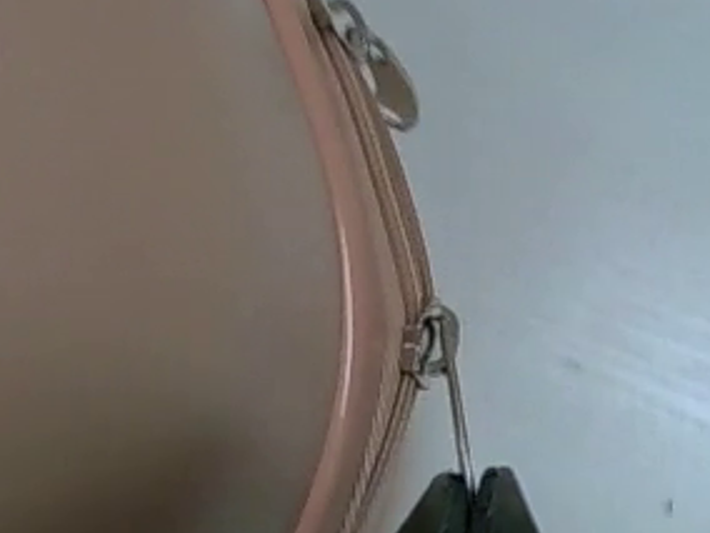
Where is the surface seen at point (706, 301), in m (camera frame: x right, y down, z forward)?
(0.097, 0.009, 0.265)

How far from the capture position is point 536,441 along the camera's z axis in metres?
0.262

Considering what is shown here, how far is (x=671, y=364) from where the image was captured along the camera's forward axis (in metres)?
0.262

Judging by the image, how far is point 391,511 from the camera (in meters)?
0.192

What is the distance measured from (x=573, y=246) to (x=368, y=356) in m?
0.109

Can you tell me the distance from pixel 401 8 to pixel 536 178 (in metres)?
0.068

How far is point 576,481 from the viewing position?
257 mm

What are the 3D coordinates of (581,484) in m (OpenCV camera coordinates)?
(0.060, 0.058, 0.256)

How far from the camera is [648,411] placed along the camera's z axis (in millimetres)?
259

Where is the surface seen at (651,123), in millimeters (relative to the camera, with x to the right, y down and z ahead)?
(86, -42, 283)

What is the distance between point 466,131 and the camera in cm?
29.2

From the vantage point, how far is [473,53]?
29.9 cm

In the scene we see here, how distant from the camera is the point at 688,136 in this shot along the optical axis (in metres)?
0.280

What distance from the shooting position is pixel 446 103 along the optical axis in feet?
0.969
